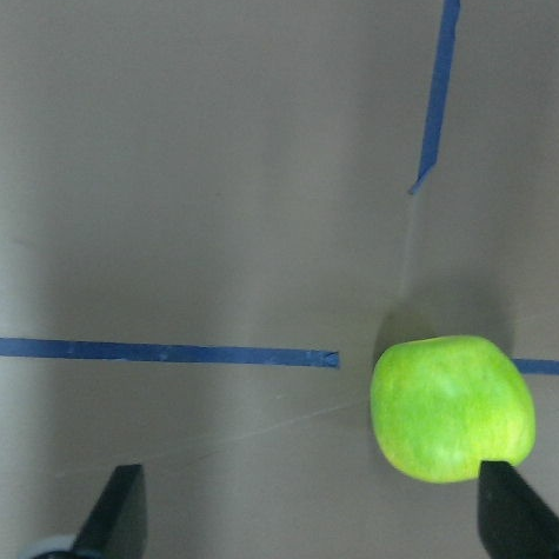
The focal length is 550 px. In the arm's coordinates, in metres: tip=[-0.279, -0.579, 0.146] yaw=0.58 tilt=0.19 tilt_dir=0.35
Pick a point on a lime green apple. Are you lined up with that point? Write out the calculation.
Lime green apple: at (452, 406)
Where the gripper would land: (240, 341)
Gap right in the picture ≈ 0.102 m
Gap up in the picture ≈ -0.029 m
Picture right, in the arm's axes = (cos(yaw), sin(yaw)) = (cos(0.58), sin(0.58)) = (0.836, 0.548)
Picture up, in the arm's axes = (-sin(yaw), cos(yaw)) = (-0.548, 0.836)
Move = gap right · picture right + gap up · picture up = 0.102 · (0.836, 0.548) + (-0.029) · (-0.548, 0.836) = (0.101, 0.032) m
Goal = tip + move = (-0.279, -0.579) + (0.101, 0.032) = (-0.178, -0.547) m
Length of the move = √(0.101² + 0.032²) = 0.106 m
Lined up (within 0.02 m)? 0.106 ≥ 0.02, so no
